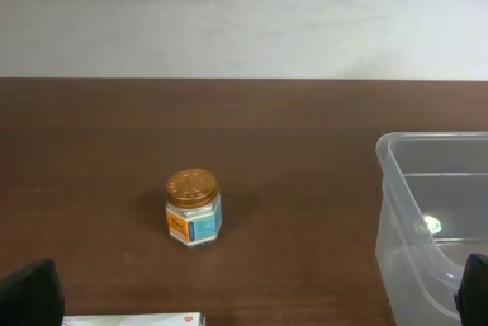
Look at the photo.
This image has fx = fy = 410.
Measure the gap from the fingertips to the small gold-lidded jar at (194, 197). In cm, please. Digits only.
23.1
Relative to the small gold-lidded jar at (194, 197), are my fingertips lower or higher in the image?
lower
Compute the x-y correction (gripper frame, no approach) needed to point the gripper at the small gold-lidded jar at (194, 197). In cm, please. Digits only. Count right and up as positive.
(-5.5, -11.3)
